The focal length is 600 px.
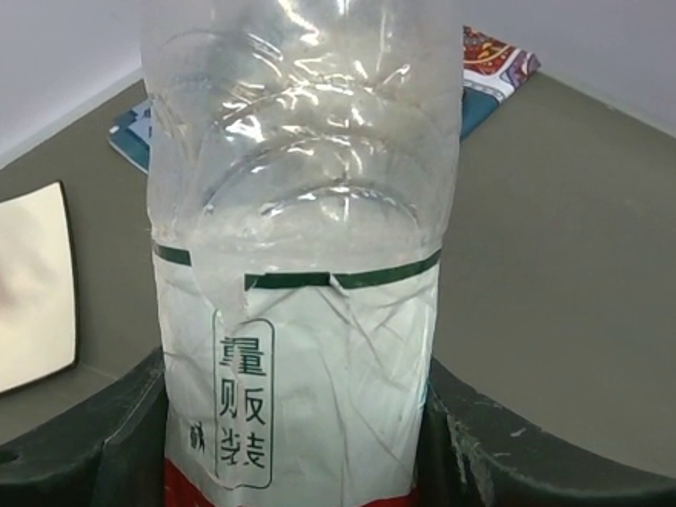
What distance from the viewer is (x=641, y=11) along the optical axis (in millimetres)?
647

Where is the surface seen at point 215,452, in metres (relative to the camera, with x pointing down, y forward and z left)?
(0.028, 0.084, 0.017)

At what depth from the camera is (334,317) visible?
8.0 cm

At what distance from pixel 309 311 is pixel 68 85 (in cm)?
70.4

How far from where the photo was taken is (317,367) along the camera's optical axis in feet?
0.264

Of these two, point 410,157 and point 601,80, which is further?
point 601,80

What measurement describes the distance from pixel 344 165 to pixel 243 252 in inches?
0.69

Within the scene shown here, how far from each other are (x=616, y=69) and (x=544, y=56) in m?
0.080

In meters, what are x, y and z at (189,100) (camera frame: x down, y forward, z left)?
(-0.021, 0.082, 0.020)

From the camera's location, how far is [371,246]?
80 millimetres

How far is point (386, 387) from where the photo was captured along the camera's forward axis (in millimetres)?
86

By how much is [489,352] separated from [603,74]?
0.385 meters

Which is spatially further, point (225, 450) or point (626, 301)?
point (626, 301)

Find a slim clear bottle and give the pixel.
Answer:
[297, 205]

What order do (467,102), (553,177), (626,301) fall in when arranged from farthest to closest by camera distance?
1. (467,102)
2. (553,177)
3. (626,301)

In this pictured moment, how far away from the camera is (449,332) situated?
1.699ft

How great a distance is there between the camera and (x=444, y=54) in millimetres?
89

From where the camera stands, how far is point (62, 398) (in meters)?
0.478
